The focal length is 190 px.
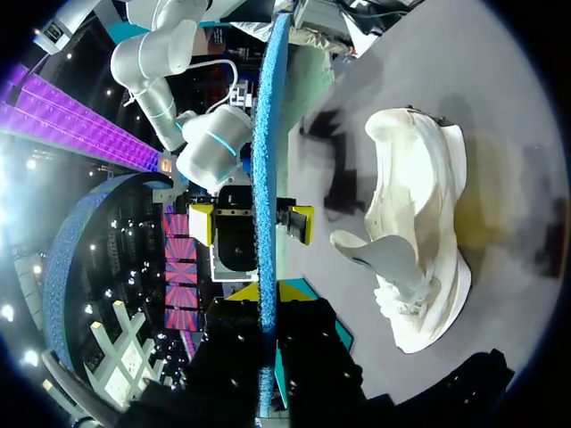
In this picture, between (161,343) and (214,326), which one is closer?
(214,326)

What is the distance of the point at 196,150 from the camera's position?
0.319 meters

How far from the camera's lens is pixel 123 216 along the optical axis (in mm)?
4453

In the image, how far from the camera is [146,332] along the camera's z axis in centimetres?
463.3

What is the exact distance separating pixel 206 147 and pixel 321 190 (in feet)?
1.136

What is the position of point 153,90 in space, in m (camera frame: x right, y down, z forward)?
(-0.303, -0.298, 0.310)

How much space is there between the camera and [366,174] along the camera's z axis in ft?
1.103

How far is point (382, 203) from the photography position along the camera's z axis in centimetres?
18.5

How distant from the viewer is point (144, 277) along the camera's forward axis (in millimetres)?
5274

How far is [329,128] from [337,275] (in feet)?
1.282

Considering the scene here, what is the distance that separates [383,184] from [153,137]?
7571 mm

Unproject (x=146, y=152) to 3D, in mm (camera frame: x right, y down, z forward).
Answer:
(-4535, -2075, 5100)

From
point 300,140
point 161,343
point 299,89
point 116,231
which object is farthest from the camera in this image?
point 161,343

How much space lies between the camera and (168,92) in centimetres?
36.0

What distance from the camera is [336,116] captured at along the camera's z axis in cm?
42.8

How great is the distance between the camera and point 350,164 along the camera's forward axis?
39.1 cm

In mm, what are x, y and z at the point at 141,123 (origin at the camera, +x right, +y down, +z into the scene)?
(-4621, -3023, 4573)

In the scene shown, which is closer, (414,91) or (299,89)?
(414,91)

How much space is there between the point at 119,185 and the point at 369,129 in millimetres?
5547

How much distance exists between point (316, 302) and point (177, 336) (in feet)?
27.542

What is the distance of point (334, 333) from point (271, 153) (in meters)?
0.078

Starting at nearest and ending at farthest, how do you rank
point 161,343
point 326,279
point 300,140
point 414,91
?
point 414,91
point 326,279
point 300,140
point 161,343
